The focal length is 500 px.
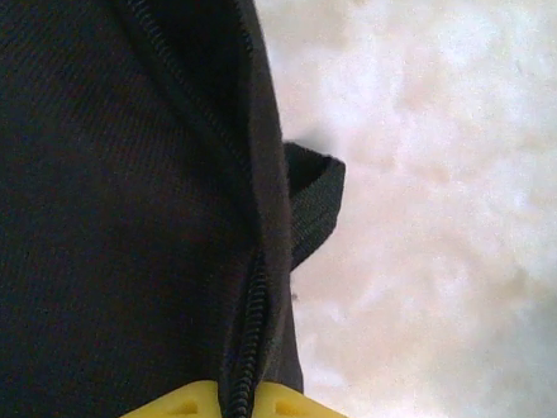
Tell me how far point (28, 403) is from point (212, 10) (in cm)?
15.0

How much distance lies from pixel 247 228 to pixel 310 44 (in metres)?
0.075

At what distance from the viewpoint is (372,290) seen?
0.649 ft

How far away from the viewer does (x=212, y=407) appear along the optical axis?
8.1cm

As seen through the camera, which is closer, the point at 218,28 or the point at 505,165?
the point at 218,28

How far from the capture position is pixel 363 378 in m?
0.197

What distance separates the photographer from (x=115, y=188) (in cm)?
17.4

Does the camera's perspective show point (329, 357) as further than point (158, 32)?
Yes

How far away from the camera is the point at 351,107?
19.7 centimetres

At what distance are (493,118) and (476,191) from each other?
0.098 feet

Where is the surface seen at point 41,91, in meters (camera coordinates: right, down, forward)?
(-0.083, -0.041, 0.168)

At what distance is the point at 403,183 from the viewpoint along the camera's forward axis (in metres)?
0.200

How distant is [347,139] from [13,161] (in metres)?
0.123

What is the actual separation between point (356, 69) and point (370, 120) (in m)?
0.021

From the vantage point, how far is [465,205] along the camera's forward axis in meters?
0.205

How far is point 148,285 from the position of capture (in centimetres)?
17.7

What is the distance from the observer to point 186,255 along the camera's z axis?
0.590 feet

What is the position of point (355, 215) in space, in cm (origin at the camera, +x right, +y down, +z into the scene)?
(2.9, 0.3, 19.7)

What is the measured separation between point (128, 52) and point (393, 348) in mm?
150

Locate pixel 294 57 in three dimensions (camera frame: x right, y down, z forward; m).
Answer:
(0.006, -0.057, 0.194)

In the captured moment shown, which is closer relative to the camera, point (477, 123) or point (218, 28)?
point (218, 28)
